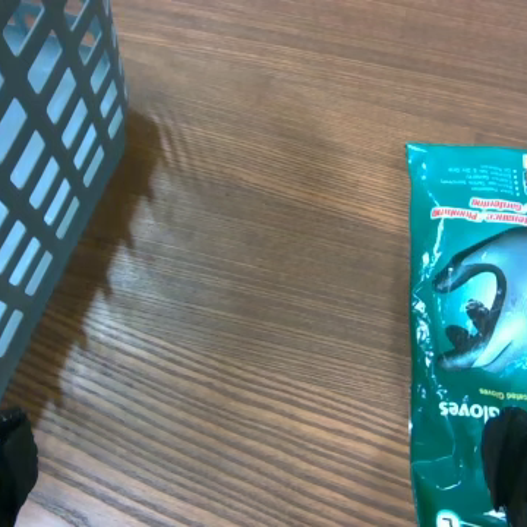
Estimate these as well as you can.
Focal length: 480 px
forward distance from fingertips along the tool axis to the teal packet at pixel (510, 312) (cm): 18.5
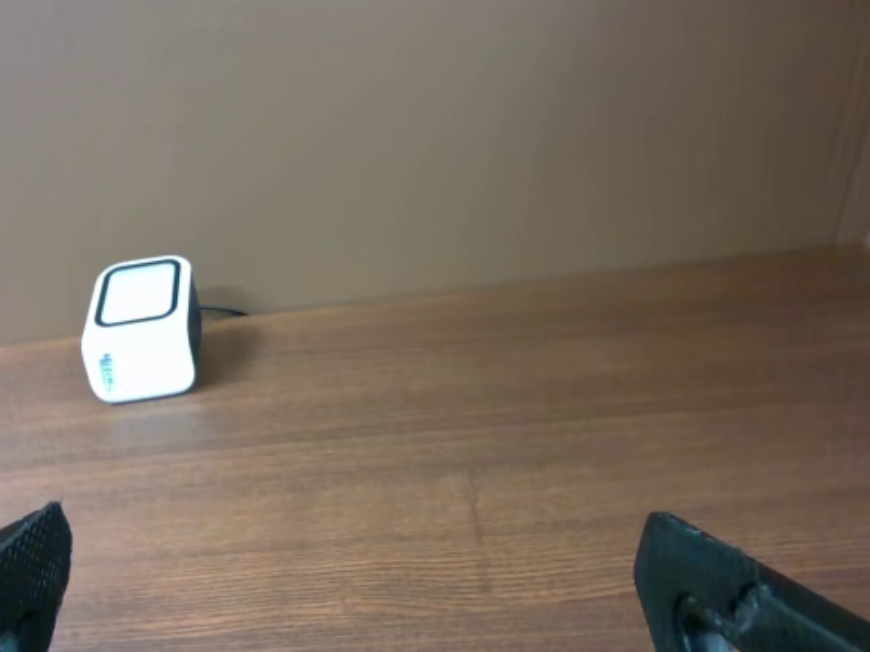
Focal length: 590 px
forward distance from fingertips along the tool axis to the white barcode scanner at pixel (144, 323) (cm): 37.4
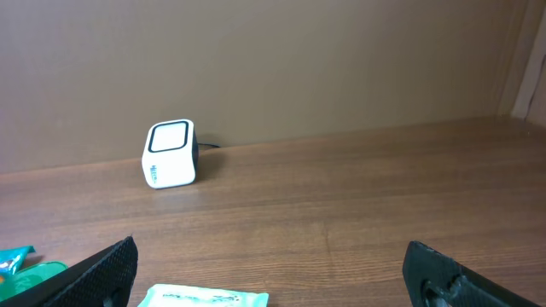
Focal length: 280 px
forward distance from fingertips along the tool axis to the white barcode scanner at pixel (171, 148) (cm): 38.0
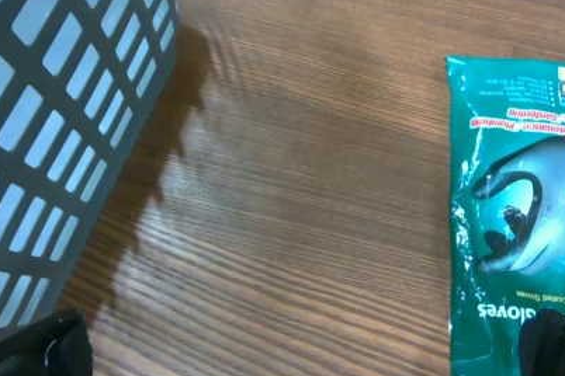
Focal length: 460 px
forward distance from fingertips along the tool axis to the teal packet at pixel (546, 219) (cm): 18.5
